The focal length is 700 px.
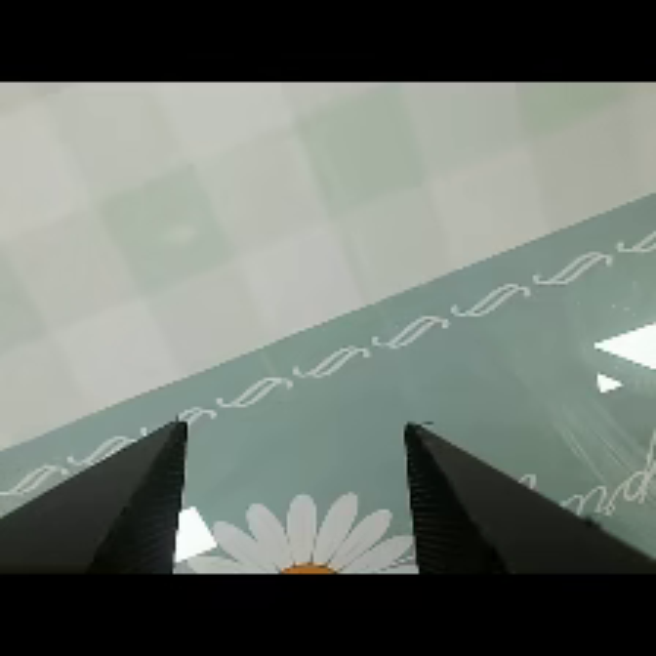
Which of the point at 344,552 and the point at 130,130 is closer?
the point at 130,130

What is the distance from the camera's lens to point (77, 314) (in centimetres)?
26.8

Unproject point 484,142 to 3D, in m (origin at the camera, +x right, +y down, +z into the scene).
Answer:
(0.065, -0.072, 0.255)

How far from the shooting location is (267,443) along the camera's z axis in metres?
0.300

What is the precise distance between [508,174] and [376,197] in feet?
0.163

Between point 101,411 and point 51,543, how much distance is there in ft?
0.726

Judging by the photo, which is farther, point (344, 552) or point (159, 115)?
point (344, 552)

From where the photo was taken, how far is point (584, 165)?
262mm

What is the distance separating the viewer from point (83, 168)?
0.807ft

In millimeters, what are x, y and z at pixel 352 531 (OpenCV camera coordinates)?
(22, 89, 324)

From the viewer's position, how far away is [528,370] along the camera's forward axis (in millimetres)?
296

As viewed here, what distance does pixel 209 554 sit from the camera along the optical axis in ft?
1.058

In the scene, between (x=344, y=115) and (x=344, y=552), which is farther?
(x=344, y=552)

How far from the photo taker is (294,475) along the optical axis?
308 mm

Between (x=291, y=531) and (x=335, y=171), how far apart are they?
16.4cm

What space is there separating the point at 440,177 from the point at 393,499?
0.145m

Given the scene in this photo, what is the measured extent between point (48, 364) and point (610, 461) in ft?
0.814

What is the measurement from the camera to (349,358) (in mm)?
287

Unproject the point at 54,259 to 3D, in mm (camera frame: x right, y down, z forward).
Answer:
(-92, -30, 259)

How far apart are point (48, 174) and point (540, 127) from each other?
0.176 meters

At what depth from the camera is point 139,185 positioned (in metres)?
0.250
